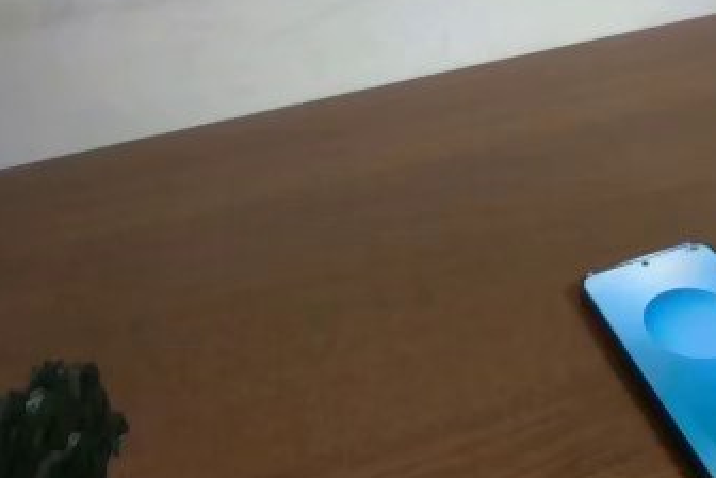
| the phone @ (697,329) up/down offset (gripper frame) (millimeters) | down 142 |
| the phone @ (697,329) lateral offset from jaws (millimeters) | right 120 |
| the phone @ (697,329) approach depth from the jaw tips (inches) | 7.1 |
